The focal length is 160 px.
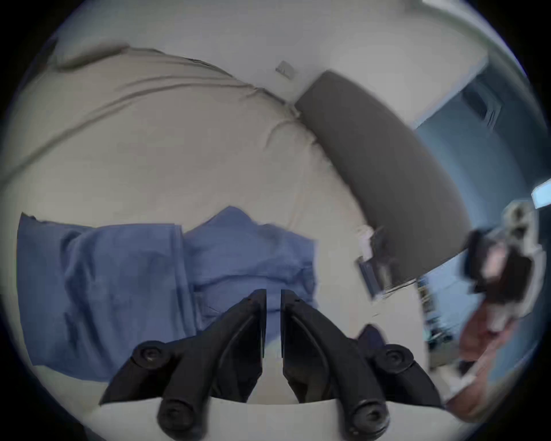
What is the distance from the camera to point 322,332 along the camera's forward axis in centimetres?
5.9

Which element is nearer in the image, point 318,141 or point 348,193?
point 348,193

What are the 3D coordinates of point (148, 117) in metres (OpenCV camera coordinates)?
(-0.259, -0.210, 0.219)

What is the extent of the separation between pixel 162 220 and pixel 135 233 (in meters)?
0.04

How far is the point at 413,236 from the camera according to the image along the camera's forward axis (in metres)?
0.55

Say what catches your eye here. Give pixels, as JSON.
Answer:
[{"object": "shirt", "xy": [112, 282]}]

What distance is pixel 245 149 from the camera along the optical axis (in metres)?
0.37

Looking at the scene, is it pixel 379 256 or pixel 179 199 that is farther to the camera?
pixel 379 256

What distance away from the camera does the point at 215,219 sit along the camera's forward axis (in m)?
0.22

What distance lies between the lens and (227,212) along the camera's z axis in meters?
0.24

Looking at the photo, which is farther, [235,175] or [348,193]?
[348,193]

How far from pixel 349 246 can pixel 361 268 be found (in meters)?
0.09

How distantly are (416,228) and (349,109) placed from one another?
78.9 cm

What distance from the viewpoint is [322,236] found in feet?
1.34

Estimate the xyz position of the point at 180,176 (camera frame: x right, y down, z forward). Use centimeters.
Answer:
(-14.8, -7.0, 21.8)

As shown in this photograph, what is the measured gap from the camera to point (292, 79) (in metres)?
0.96

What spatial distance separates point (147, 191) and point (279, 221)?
0.764ft

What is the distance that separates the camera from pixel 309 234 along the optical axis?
0.37 metres
